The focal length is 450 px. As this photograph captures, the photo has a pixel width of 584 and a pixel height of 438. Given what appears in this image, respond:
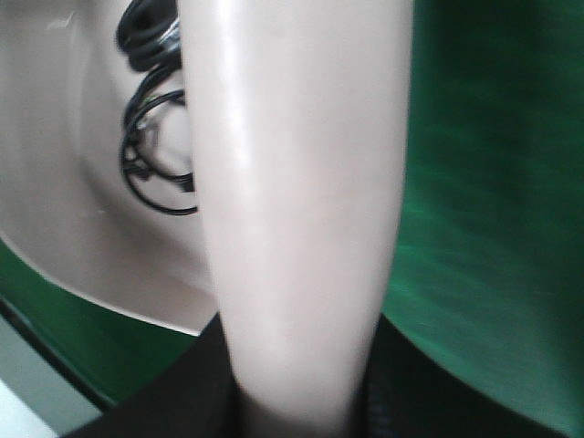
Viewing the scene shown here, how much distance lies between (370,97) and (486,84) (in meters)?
0.16

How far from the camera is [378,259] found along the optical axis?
0.264 ft

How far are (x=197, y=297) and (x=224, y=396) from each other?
19.3 centimetres

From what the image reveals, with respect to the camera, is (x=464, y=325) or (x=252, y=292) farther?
(x=464, y=325)

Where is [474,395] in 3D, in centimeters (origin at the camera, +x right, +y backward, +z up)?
(2.7, -6.7, -2.8)

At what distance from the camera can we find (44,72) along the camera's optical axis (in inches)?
9.91

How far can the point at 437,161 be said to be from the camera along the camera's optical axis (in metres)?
0.23

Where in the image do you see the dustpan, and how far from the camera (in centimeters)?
(64, 201), 25.7 centimeters

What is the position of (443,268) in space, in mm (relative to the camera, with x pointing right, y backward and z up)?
(79, -235, -34)

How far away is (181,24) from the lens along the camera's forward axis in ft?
0.26

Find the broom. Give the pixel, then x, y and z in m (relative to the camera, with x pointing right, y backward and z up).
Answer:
[297, 182], at (0.001, -0.072, 0.003)

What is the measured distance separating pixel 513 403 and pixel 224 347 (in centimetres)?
21.0

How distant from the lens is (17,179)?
0.775 ft

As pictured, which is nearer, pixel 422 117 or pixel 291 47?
pixel 291 47

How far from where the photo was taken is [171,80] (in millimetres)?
259

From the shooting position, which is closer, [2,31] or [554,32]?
[554,32]

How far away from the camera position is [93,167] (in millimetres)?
274

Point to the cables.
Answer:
(151, 156)

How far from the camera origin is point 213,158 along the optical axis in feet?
0.25

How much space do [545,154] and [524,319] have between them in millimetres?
82
